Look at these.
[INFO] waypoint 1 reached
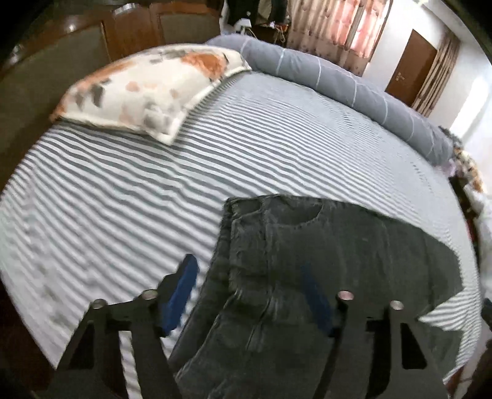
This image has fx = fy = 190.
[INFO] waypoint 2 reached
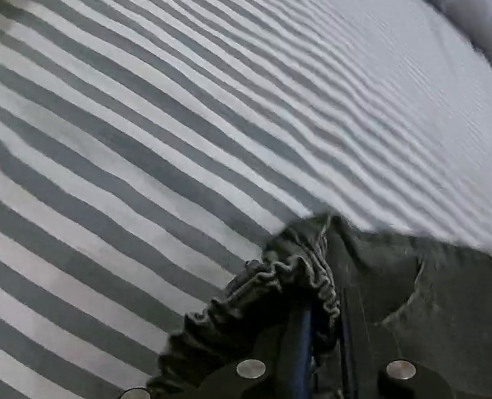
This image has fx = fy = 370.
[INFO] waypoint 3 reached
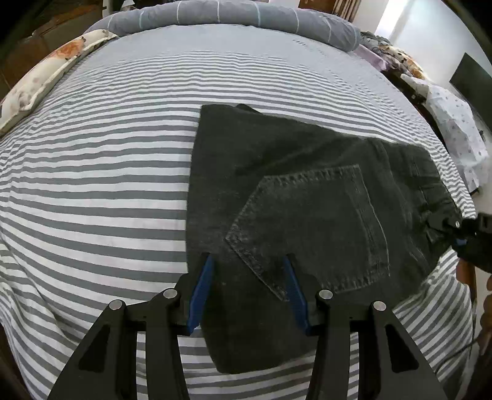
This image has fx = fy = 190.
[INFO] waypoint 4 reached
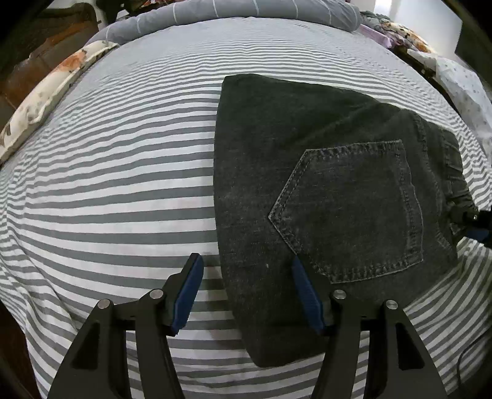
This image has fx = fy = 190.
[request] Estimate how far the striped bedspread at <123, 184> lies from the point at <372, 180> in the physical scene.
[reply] about 21.6 centimetres
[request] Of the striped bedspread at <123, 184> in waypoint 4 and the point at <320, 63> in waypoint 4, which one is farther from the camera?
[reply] the point at <320, 63> in waypoint 4
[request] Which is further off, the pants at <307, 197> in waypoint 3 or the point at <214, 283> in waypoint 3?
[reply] the pants at <307, 197> in waypoint 3
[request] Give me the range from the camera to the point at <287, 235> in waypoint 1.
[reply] about 24.0 centimetres
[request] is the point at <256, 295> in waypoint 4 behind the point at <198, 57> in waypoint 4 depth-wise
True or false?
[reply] false
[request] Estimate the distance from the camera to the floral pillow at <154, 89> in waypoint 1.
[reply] about 25.6 centimetres
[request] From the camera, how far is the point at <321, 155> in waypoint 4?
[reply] about 13.9 centimetres
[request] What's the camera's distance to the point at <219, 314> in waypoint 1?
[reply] about 17.4 centimetres
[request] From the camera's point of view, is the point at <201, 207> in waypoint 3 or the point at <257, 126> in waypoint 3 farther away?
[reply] the point at <257, 126> in waypoint 3
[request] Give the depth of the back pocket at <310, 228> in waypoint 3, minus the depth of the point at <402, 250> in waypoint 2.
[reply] -5.0 centimetres
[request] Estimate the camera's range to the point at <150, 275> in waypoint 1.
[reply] about 18.8 centimetres
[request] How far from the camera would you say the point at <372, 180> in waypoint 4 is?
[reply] about 13.2 centimetres
